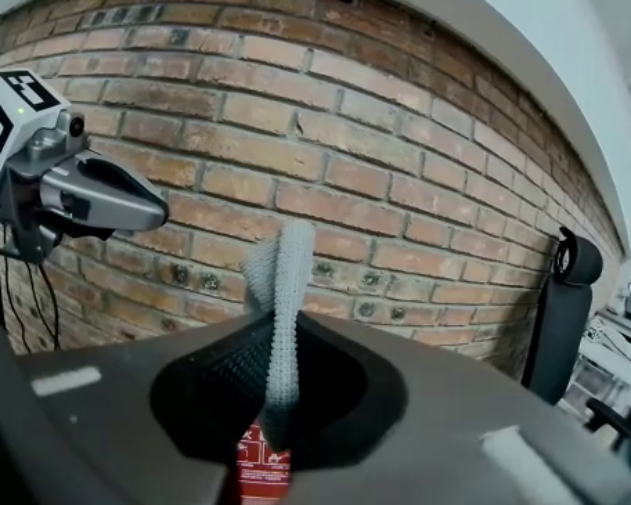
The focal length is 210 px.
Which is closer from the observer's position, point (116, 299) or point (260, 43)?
point (260, 43)

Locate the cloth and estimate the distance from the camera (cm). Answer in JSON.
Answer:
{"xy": [284, 300], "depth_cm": 10.3}

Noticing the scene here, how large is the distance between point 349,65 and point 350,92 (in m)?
0.051

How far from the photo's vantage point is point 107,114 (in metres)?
0.208

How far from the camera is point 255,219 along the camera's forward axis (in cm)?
32.4

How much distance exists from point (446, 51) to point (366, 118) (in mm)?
275

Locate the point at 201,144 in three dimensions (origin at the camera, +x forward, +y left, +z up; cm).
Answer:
(26.8, 17.9, 16.6)

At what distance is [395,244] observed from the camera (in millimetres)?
388

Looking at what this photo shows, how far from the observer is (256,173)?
304 millimetres

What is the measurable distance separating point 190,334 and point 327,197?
0.978ft

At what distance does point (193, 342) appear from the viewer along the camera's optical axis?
0.220ft

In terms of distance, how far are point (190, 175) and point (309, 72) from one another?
26.2 cm

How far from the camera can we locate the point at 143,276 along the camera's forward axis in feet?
1.035

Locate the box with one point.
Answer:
(258,475)

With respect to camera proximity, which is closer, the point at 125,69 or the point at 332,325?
the point at 332,325

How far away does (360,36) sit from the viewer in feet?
0.832

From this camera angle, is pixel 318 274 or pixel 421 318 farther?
pixel 421 318

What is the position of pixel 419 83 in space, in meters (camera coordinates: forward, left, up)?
(0.302, -0.213, 0.308)

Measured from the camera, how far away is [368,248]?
379mm
